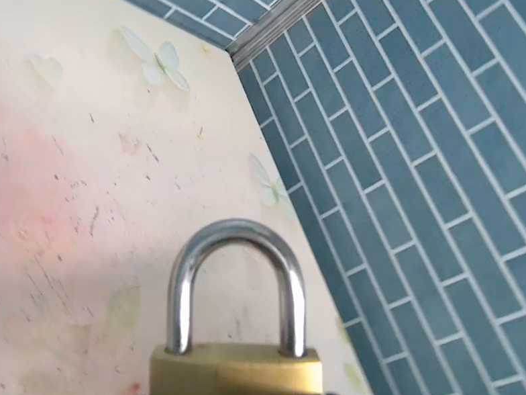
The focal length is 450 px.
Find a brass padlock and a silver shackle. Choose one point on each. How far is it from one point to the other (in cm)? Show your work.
Brass padlock: pixel (233, 393), depth ~ 8.9 cm
Silver shackle: pixel (179, 343), depth ~ 9.5 cm
Difference across the image ~ 1.3 cm
Depth difference = 9.5 - 8.9 = 0.6 cm
Total distance = sqrt(difference across the image**2 + depth difference**2) = sqrt(1.3**2 + 0.6**2) = 1.4 cm
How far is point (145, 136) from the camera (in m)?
0.49
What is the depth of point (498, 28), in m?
0.61
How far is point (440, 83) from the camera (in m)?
0.65
